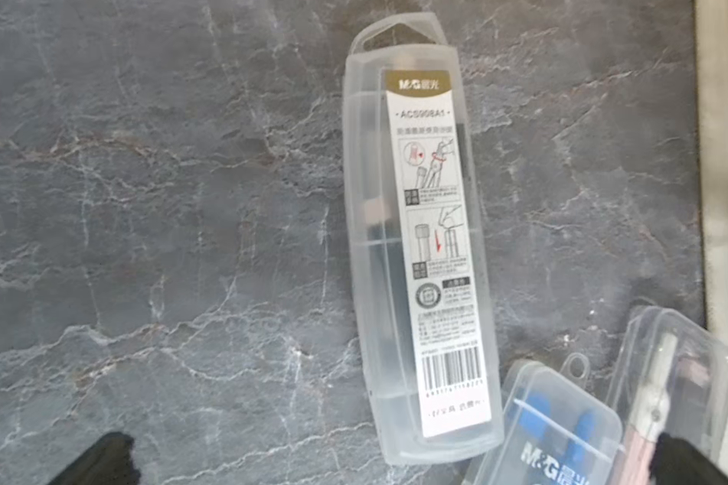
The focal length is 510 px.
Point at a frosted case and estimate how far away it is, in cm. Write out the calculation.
Pixel: (413, 240)
Edge pixels: (348, 248), (481, 231)
Apparent size = √((481 − 348)² + (248 − 231)²) = 134 px
Actual size ≈ 4.5 cm
Depth = focal length × actual size ÷ apparent size = 510 × 4.5 ÷ 134 = 17.1 cm
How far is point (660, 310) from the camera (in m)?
0.204
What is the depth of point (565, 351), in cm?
19.9
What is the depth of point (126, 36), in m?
0.164
